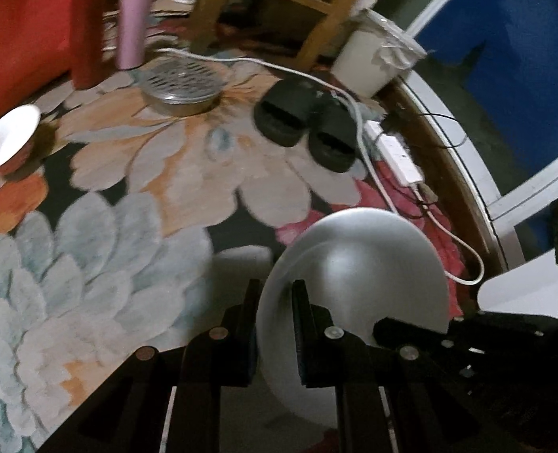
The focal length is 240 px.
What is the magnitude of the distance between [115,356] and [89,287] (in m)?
0.074

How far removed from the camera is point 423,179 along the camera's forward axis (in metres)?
0.582

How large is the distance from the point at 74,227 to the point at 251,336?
25.0 cm

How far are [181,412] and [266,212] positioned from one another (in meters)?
0.277

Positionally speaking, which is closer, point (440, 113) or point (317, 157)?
point (317, 157)

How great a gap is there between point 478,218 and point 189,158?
26.34 inches

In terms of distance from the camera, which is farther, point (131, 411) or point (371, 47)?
point (371, 47)

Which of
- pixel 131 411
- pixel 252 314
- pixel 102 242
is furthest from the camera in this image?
pixel 102 242

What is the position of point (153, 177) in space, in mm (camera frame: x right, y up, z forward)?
(-154, 60, 268)

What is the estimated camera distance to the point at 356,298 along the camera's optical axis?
5.61 inches

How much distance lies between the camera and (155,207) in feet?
0.835

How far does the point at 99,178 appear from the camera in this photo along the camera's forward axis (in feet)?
0.770

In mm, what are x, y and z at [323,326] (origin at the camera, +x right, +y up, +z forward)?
(17, -37, 84)

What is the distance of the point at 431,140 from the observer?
573mm

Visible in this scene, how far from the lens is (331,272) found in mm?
141

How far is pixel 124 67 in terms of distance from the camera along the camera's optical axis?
0.314 meters

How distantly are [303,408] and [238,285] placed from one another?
0.183m

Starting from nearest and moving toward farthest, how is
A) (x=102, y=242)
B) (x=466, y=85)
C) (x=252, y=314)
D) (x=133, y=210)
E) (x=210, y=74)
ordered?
(x=252, y=314), (x=102, y=242), (x=133, y=210), (x=210, y=74), (x=466, y=85)

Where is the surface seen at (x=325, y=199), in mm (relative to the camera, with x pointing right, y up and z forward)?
(71, 41, 369)

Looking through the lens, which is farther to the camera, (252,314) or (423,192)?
(423,192)

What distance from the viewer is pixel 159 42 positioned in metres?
0.384

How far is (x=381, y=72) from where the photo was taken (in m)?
0.543

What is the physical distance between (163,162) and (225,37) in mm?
473
